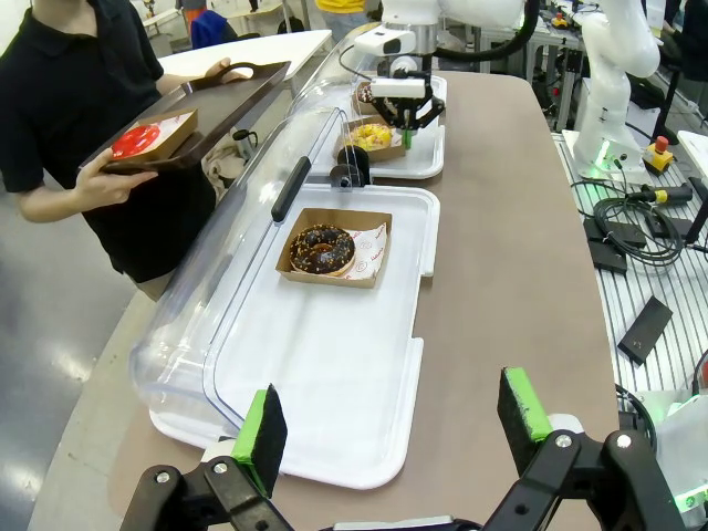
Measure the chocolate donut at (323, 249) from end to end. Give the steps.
Actual size ~ 9.1 cm
Endpoints: (291, 246), (354, 252)
Size in pixels = sqrt((354 - 291)**2 + (252 - 246)**2) = 63 px
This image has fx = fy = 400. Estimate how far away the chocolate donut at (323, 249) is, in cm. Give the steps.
Distance from the camera = focal length * actual size / size in pixels = 400 * 9.1 / 63 = 57.8 cm
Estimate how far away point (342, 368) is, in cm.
46.4
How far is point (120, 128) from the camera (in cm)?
59.5
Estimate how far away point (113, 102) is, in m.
0.569
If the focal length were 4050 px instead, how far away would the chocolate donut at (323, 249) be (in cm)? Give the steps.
Distance from the camera = focal length * actual size / size in pixels = 4050 * 9.1 / 63 = 585.0 cm
